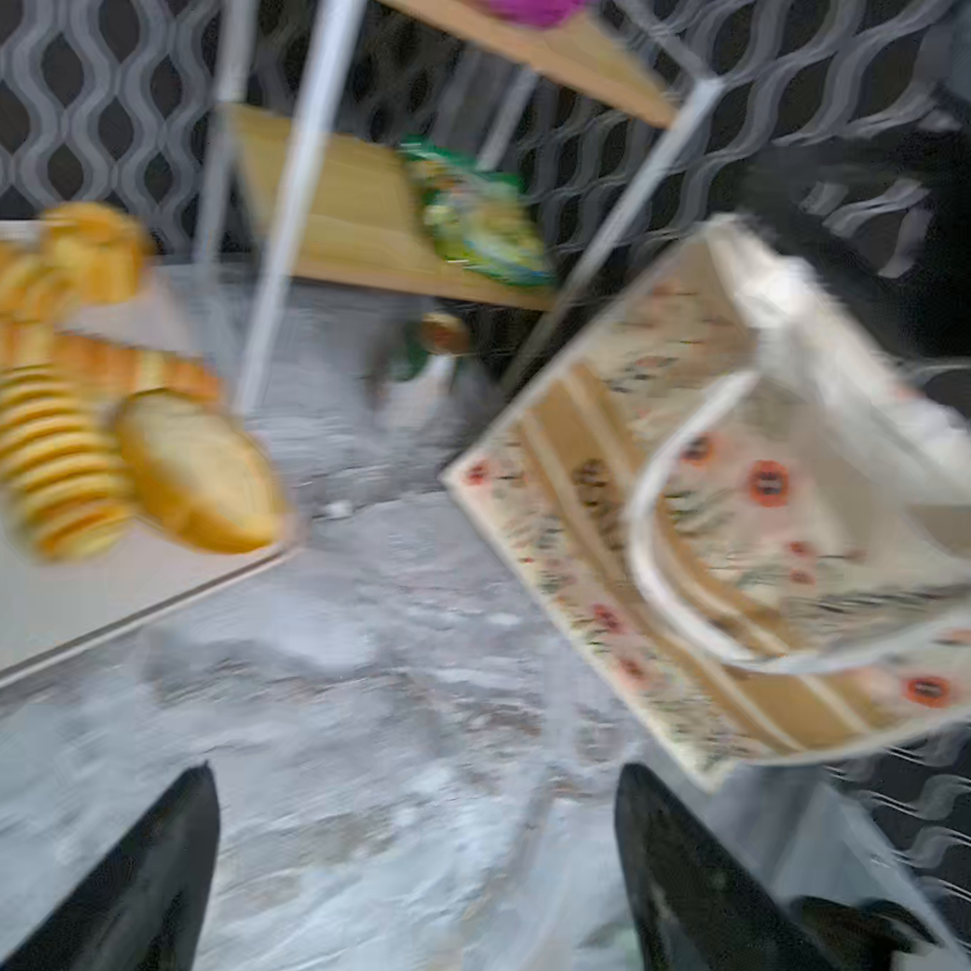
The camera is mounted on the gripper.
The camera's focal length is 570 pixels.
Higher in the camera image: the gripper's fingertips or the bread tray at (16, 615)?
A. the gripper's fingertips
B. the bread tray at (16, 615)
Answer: B. the bread tray at (16, 615)
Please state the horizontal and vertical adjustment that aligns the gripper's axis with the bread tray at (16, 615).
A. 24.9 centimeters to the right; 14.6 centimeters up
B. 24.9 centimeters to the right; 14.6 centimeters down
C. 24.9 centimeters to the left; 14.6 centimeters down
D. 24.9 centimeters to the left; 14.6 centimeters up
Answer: C. 24.9 centimeters to the left; 14.6 centimeters down
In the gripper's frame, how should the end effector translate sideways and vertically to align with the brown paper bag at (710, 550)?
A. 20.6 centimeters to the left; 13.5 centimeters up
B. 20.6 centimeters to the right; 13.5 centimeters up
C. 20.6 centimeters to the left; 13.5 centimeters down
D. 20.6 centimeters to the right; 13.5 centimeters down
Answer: D. 20.6 centimeters to the right; 13.5 centimeters down
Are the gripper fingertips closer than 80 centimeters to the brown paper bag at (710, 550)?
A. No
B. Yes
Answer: B. Yes
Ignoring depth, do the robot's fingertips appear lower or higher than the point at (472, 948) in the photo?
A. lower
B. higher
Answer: B. higher
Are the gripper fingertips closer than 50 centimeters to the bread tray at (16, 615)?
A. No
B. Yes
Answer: B. Yes
